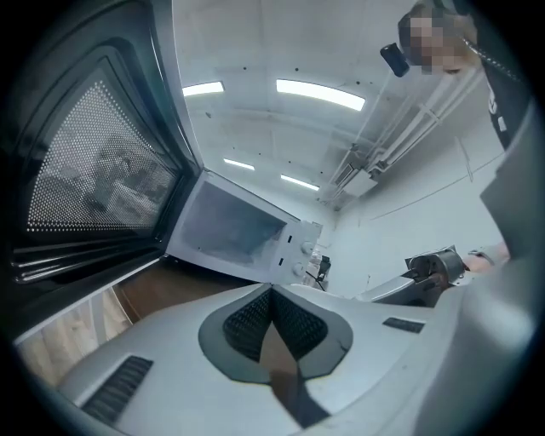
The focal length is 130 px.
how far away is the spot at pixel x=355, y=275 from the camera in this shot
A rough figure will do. 7 ft.
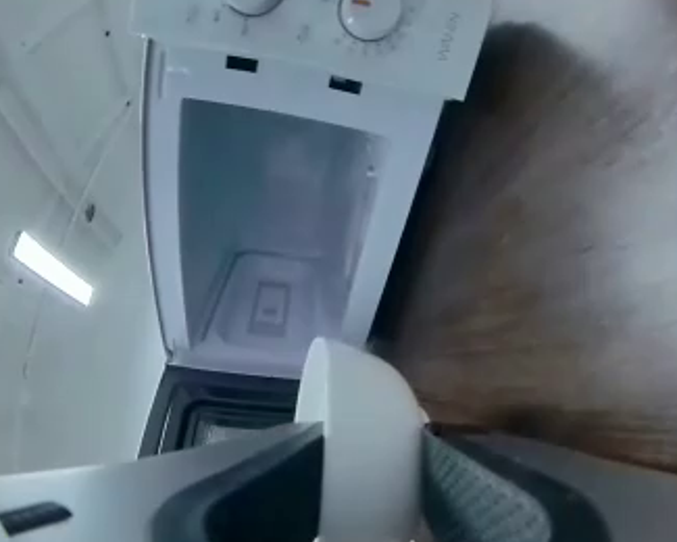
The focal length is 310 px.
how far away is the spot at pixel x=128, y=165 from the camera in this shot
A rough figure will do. 12 ft.
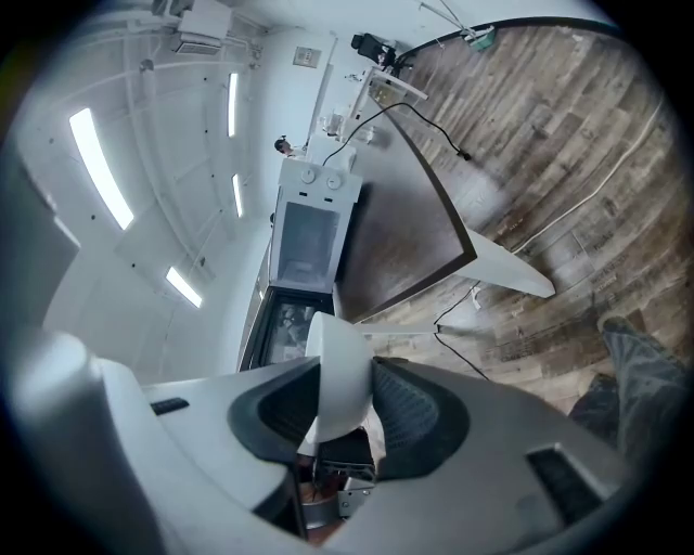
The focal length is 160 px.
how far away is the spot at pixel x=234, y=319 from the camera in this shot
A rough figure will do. 11 ft.
